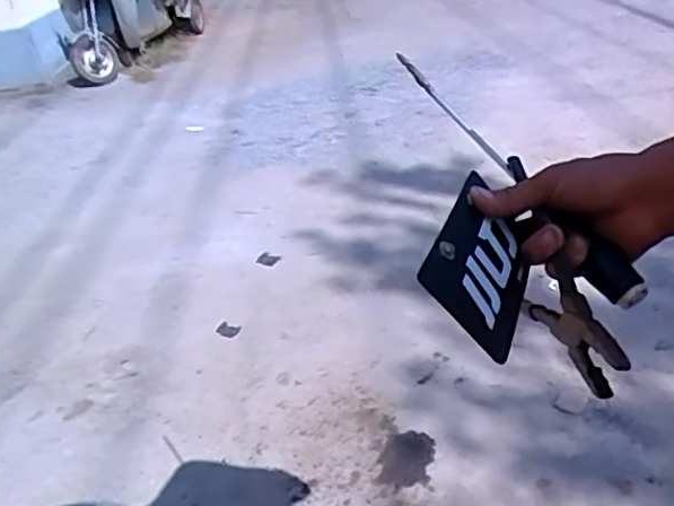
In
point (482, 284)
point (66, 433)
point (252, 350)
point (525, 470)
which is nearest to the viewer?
point (482, 284)

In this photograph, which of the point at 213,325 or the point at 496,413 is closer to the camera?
the point at 496,413

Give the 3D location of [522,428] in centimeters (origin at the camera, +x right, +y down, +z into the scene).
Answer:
(46.6, 44.2, 161.3)

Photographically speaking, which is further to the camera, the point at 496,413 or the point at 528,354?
the point at 528,354

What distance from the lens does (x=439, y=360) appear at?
1.853 meters

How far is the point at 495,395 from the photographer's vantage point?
1.703 metres

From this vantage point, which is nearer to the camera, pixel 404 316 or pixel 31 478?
pixel 31 478

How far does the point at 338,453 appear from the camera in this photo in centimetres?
162.9

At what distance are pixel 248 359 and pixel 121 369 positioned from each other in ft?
1.263

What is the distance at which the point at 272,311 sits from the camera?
214.5cm

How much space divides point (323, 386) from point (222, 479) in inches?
15.47

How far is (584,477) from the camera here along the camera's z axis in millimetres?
1470

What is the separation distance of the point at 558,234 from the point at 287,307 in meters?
1.750

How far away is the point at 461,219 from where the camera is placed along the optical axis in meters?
0.459

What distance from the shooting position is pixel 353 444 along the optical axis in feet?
5.413

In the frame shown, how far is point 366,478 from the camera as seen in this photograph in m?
1.553

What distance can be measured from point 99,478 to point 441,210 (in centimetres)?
161.3

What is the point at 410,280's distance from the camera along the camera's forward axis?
2.248 metres

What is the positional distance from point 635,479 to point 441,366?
0.578m

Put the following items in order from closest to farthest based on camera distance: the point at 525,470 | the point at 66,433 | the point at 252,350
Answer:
the point at 525,470
the point at 66,433
the point at 252,350

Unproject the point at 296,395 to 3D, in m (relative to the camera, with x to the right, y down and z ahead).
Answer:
(-0.115, 0.405, 1.826)

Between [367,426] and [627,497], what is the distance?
0.634 meters

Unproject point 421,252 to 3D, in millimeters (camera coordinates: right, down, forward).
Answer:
(312, -2, 2368)
